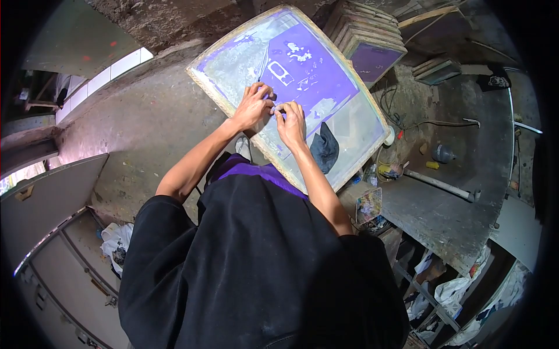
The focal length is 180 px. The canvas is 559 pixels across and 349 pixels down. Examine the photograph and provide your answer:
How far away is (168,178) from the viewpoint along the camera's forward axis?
0.329 m

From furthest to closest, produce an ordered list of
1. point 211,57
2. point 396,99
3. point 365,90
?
point 396,99 → point 365,90 → point 211,57

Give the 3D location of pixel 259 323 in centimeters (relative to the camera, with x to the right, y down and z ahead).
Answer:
(-1.3, 13.7, 12.9)

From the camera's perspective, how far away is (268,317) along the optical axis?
5.38 inches

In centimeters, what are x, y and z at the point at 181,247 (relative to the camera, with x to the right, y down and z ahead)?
(-12.1, 9.0, 20.2)

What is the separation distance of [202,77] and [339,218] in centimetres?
53.6

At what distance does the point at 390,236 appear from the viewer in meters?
1.744

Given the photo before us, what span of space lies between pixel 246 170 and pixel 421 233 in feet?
4.026

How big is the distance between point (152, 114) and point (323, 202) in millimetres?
1372

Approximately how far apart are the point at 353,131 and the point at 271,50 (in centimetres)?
43.2

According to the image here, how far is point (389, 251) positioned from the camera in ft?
6.180

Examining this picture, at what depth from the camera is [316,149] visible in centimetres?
56.3

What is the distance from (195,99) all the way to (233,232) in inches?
47.12

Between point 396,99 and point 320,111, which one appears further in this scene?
point 396,99

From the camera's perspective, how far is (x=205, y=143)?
0.390 metres

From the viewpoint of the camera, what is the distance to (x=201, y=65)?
1.400 feet

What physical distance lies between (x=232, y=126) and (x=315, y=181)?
247 millimetres

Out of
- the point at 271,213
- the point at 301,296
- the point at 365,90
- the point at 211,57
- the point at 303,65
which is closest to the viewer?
the point at 301,296

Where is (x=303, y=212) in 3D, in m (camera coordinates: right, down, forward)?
(0.059, 0.064, 0.345)

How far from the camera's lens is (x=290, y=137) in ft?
1.509

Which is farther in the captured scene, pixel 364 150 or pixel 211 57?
pixel 364 150

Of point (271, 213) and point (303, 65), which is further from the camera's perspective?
point (303, 65)

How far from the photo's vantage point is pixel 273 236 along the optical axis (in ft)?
0.791
